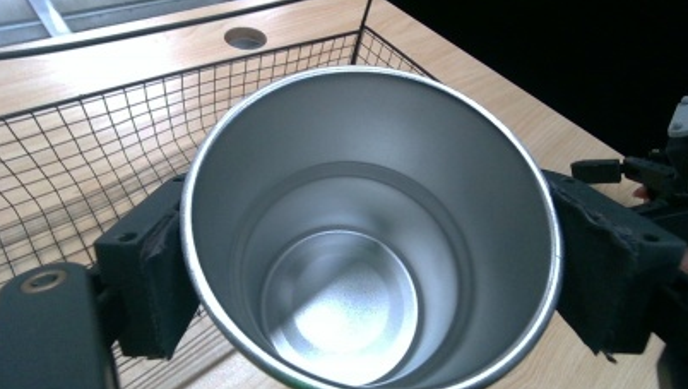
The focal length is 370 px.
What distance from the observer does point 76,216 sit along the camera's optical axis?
0.267m

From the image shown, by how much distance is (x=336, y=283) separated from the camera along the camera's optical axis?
118 mm

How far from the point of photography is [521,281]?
81 millimetres

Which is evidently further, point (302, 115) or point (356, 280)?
point (356, 280)

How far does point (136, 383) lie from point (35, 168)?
0.185 meters

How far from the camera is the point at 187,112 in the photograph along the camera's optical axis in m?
0.349

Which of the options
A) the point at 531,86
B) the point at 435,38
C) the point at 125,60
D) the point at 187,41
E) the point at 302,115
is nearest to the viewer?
the point at 302,115

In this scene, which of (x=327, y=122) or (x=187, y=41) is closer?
(x=327, y=122)

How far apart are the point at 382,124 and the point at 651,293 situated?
68 mm

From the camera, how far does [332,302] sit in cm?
11.4

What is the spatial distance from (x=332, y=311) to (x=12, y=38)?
1778 millimetres

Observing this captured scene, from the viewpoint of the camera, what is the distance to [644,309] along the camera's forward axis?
6.8 centimetres

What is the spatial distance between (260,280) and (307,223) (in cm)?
2.2

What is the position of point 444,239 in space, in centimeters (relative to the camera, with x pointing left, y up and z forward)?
(-2.9, -1.3, 10.7)

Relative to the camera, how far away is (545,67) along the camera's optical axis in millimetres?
777

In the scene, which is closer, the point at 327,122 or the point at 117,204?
the point at 327,122

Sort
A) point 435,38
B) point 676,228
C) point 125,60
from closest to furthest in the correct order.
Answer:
point 676,228
point 125,60
point 435,38

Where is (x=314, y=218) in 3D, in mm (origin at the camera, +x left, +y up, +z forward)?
(9, -8, 117)

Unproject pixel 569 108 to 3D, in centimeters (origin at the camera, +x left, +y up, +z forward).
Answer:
(-48.1, 18.3, 78.5)

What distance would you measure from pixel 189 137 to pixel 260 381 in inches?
8.43

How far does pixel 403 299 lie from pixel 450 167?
0.143 feet

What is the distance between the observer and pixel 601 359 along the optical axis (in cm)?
26.6

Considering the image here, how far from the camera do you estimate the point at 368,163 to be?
10.9 centimetres
